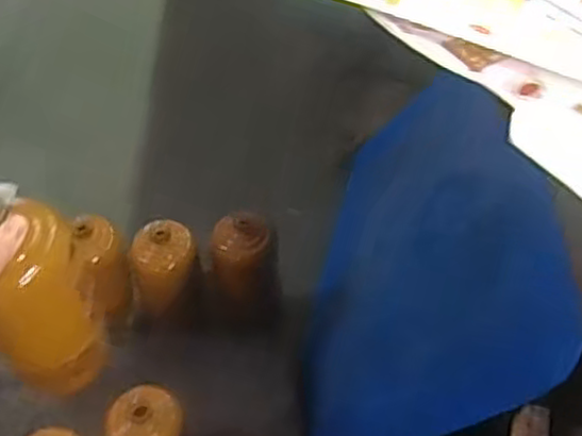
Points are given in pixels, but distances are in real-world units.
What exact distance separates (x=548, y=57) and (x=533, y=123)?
45 millimetres

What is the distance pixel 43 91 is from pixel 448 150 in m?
0.823

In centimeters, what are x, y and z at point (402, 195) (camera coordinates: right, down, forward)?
(15.7, -3.2, 104.3)

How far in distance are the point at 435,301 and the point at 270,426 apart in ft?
0.880

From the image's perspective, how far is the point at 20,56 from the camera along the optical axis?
1455 millimetres

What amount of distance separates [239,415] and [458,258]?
34.1cm

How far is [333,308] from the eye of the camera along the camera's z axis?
105.7 cm

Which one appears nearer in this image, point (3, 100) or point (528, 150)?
point (528, 150)

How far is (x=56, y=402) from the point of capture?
0.962 m

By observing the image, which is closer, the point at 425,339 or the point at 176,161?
the point at 425,339

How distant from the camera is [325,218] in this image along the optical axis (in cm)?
147.3

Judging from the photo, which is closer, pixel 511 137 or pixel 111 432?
pixel 511 137

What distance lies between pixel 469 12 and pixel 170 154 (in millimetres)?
971

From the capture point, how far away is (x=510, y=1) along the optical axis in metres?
0.379

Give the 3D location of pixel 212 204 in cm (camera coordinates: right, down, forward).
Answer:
(-13.2, -2.2, 123.0)

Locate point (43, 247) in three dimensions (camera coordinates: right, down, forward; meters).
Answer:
(-0.163, 0.019, 0.480)

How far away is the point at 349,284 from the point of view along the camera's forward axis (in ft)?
3.465

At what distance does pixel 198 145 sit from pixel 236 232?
0.404 m

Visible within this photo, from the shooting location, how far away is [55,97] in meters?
1.405

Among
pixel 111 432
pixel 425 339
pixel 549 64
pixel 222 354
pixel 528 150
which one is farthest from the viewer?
pixel 222 354

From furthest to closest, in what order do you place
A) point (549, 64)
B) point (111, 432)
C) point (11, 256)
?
point (111, 432), point (11, 256), point (549, 64)

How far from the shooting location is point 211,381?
3.133 ft

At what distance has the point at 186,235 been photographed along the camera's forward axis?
0.898 m
